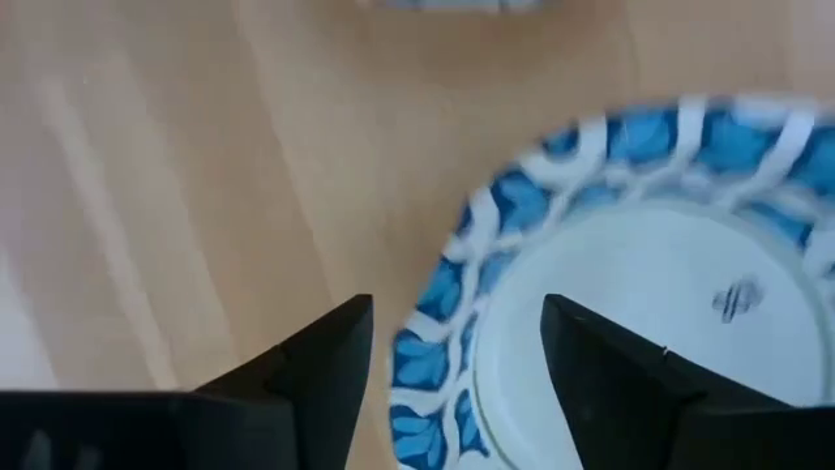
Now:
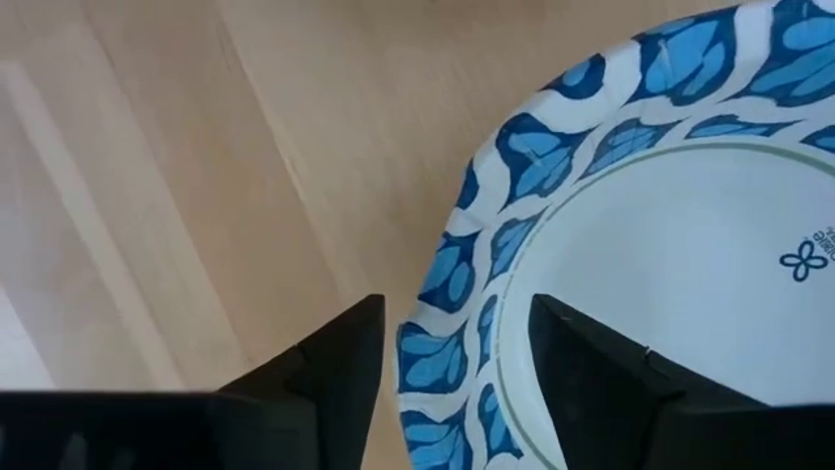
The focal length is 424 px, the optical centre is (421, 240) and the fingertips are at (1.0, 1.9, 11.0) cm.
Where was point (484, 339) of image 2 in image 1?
[465, 350]
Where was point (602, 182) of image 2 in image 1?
[574, 227]
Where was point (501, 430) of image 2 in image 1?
[473, 430]
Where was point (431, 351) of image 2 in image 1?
[421, 354]
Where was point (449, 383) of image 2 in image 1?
[434, 383]
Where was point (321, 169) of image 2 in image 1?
[325, 188]
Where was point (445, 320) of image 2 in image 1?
[435, 329]
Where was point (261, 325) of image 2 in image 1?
[256, 328]
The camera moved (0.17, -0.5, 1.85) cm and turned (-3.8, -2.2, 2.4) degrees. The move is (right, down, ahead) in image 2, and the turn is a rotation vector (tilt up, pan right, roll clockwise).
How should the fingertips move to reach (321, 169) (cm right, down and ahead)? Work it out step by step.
Match in image 1: (325, 188)
Lens distortion: small
Corrected for the turn = (325, 188) rotated by (3.8, 2.2, -2.4) degrees = (338, 163)
Parallax in x = 338 - 321 = 17 px
Pixels from centre = 338 - 421 = -83 px
Depth = (focal length * move right - pixels from centre * move ahead) / parallax = (424 * 0.17 - (-83) * 1.85) / 17 = (72.08 - (-153.55)) / 17 = 225.63 / 17 = 13.3 cm
Right of the camera = (x - centre x) * depth / focal length = (321 - 421) * 13.3 / 424 = -3.1 cm
Down from the camera = (y - centre y) * depth / focal length = (169 - 240) * 13.3 / 424 = -2.2 cm
From the fingertips = (right, down, depth) - fingertips = (-3.1, -2.2, 13.3) - (1.0, 1.9, 11.0) = (-4.1, -4.1, 2.3) cm
Between the fingers? no
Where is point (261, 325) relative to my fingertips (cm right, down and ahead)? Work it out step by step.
Match in image 1: (256, 328)
Lens distortion: small
Corrected for the turn = (256, 328) rotated by (3.8, 2.2, -2.4) degrees = (279, 304)
Parallax in y = 304 - 325 = -21 px
Pixels from centre = 304 - 240 = 64 px
Depth = (focal length * move down - pixels from centre * move ahead) / parallax = (424 * (-0.5) - 64 * 1.85) / (-21) = (-212 - 118.4) / (-21) = -330.4 / (-21) = 15.7 cm
Right of the camera = (x - centre x) * depth / focal length = (261 - 421) * 15.7 / 424 = -5.9 cm
Down from the camera = (y - centre y) * depth / focal length = (325 - 240) * 15.7 / 424 = 3.1 cm
From the fingertips = (right, down, depth) - fingertips = (-5.9, 3.1, 15.7) - (1.0, 1.9, 11.0) = (-6.9, 1.2, 4.7) cm
Between the fingers? no
